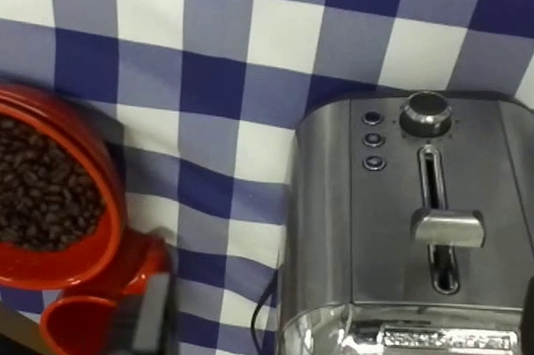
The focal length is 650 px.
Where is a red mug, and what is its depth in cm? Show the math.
Pixel: (78, 314)
Edges: (54, 352), (161, 240)
Span in pixels = √((161 − 54)² + (352 − 240)²) = 155 px
True span ≈ 12.2 cm
Distance = focal length × true span ÷ span in pixels = 650 × 12.2 ÷ 155 = 51.2 cm
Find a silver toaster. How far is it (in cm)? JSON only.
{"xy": [432, 219], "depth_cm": 27.5}
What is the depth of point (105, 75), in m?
0.415
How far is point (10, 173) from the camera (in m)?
0.439
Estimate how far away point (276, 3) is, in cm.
36.7
